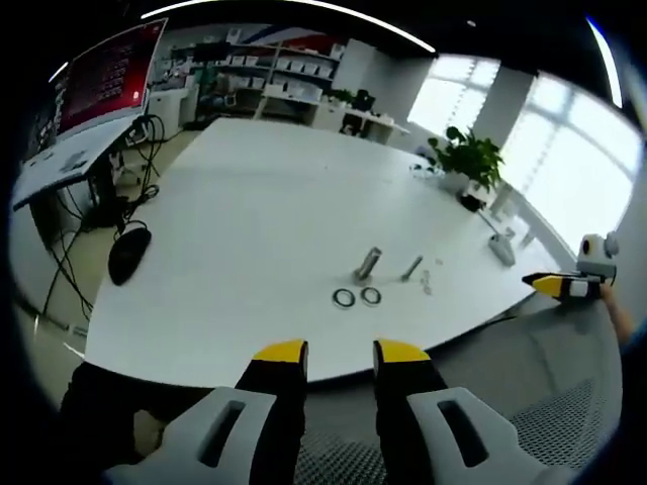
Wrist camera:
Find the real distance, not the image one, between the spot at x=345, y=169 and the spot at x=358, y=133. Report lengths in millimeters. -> 3464 millimeters.
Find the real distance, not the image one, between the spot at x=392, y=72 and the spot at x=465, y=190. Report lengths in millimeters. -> 4617 millimeters.
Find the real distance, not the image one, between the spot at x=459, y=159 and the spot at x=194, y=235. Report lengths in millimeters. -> 1140 millimeters.
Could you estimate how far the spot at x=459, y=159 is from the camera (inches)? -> 35.4 inches.
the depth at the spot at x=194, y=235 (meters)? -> 0.316 meters.
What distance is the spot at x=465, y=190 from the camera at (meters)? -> 0.991 meters.
